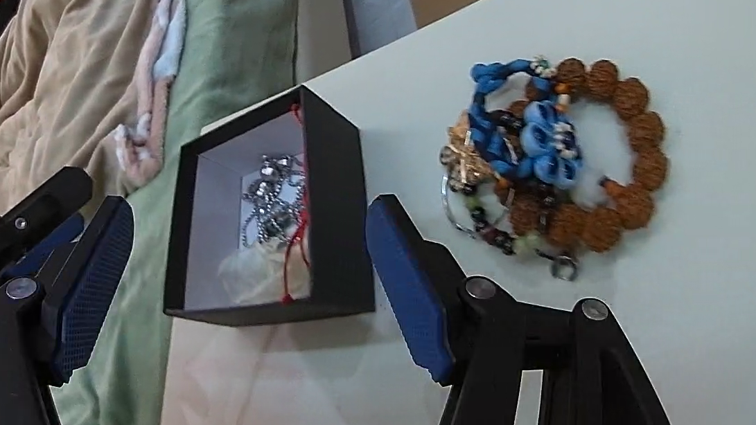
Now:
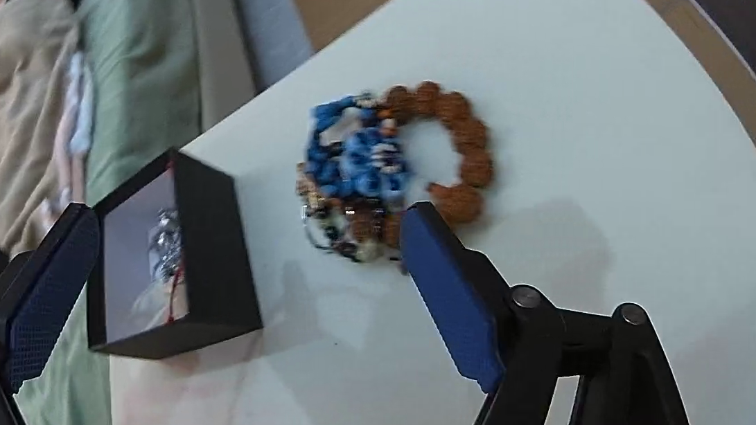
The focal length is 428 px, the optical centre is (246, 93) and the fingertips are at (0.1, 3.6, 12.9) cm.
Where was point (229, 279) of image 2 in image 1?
[349, 252]
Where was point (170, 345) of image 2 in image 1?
[259, 316]
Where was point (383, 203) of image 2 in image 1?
[554, 191]
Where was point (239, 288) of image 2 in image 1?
[358, 263]
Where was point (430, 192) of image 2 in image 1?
[603, 187]
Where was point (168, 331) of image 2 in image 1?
[270, 306]
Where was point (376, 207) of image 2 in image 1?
[546, 196]
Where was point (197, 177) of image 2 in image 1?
[324, 124]
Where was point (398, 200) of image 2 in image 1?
[569, 190]
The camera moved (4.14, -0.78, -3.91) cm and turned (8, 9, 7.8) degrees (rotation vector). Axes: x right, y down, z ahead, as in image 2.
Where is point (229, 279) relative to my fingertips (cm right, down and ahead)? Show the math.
In image 1: (349, 252)
Lens distortion: too large to triangulate
Depth ≈ 21.9 cm
Right of the camera ≈ -1.0 cm
Down from the camera ≈ 10.3 cm
Offset = (right, down, depth) − fingertips = (-1.0, 10.3, 21.9) − (0.1, 3.6, 12.9) = (-1.1, 6.7, 9.0) cm
Between the fingers? no
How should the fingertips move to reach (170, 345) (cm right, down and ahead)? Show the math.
In image 1: (259, 316)
Lens distortion: too large to triangulate
Depth ≈ 21.6 cm
Right of the camera ≈ -4.4 cm
Down from the camera ≈ 14.8 cm
Offset = (right, down, depth) − fingertips = (-4.4, 14.8, 21.6) − (0.1, 3.6, 12.9) = (-4.5, 11.2, 8.7) cm
Between the fingers? no
